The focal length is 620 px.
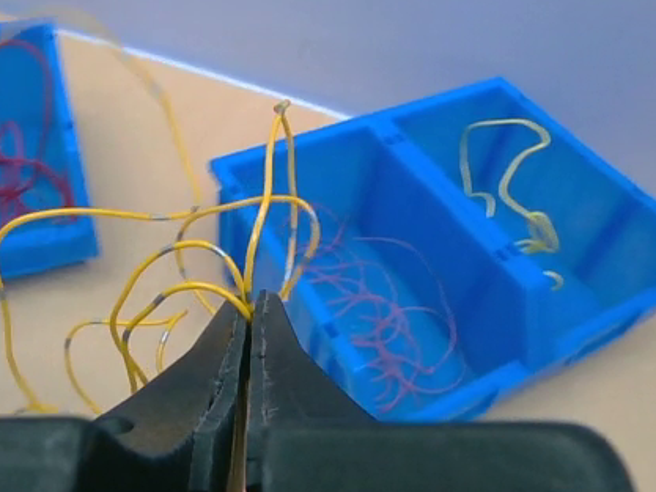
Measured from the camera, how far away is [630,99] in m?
0.600

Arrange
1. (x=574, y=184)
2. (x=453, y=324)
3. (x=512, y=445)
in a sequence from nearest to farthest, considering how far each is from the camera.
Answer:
(x=512, y=445) < (x=453, y=324) < (x=574, y=184)

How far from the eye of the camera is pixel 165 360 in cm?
47.4

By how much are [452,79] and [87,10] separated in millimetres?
442

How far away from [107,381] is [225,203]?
159 millimetres

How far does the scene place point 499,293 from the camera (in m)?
0.454

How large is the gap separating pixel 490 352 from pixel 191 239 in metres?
0.266

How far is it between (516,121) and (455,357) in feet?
0.737

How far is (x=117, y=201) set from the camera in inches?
22.59

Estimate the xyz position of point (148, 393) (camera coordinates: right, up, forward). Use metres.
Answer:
(-0.025, -0.021, 0.087)

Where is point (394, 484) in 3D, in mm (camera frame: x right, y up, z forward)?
(3, -12, 33)

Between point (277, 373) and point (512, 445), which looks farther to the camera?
point (277, 373)

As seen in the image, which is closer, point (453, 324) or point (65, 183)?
point (453, 324)

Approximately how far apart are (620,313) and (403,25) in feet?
1.088

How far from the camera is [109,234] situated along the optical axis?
21.50 inches

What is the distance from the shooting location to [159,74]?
716mm

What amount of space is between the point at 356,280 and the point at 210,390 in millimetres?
463

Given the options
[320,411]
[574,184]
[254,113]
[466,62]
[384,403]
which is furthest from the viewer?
[254,113]

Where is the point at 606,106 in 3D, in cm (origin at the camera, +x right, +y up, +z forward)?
(26.5, 13.4, 61.2)

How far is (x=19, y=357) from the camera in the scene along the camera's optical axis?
455 mm

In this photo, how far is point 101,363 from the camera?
0.463 metres

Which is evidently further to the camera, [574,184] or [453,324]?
[574,184]

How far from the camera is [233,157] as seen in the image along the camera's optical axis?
47.2 cm
